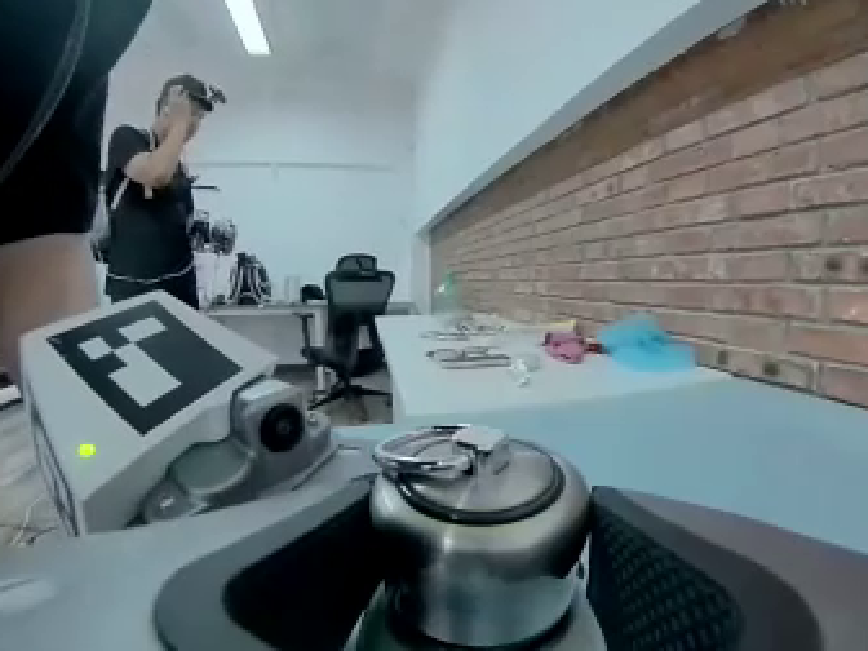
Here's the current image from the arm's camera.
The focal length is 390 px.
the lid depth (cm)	8
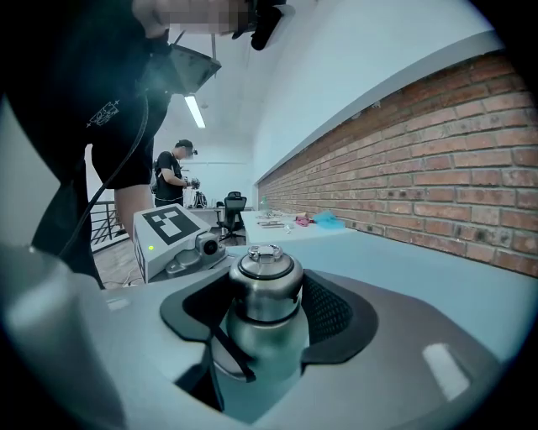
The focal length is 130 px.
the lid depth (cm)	8
